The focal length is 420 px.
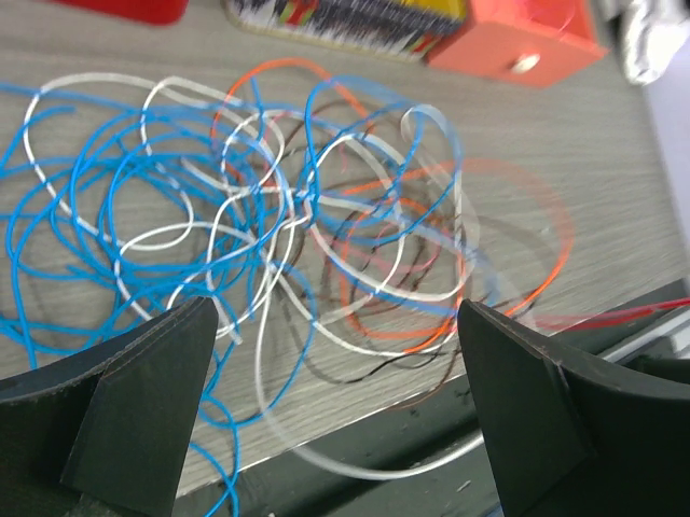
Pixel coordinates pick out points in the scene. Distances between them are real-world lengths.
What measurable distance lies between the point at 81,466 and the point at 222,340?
0.504 feet

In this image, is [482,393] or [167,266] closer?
[482,393]

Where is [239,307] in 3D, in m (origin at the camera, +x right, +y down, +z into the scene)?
(-0.058, 0.026, 0.233)

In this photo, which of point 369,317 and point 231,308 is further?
point 369,317

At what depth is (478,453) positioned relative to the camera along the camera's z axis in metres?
0.314

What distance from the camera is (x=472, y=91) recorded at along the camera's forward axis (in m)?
0.387

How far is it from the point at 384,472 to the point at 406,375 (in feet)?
0.207

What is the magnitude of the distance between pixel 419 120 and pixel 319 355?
0.206 metres

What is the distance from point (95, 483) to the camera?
78 millimetres

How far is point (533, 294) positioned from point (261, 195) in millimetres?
270

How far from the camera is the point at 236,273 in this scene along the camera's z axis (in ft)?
0.769

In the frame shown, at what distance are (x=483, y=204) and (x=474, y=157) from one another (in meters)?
0.042

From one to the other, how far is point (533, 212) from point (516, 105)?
0.370 feet

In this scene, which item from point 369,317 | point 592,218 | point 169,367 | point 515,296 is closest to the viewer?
point 169,367

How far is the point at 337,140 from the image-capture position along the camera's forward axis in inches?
11.46

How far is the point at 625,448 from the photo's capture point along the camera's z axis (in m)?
0.063

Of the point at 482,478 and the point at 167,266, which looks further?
the point at 482,478

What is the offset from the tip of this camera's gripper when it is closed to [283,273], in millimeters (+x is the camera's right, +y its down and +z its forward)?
(-34, -11, 101)

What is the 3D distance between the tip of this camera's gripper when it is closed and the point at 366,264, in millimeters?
138

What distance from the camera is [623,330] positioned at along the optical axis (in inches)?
19.48

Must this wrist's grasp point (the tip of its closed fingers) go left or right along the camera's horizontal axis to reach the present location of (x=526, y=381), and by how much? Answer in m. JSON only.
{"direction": "right", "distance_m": 0.045}

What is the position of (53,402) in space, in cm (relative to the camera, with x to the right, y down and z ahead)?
(-4.6, 2.2, 6.6)

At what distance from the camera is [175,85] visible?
23.6 centimetres

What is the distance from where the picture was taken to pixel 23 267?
0.181m

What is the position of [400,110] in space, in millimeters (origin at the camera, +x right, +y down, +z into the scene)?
(43, -118, 330)

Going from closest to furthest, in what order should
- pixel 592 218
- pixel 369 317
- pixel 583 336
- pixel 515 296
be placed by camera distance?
pixel 369 317 < pixel 515 296 < pixel 583 336 < pixel 592 218

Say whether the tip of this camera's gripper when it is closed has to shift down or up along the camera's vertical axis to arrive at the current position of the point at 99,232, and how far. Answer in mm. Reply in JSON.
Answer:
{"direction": "up", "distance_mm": 32}
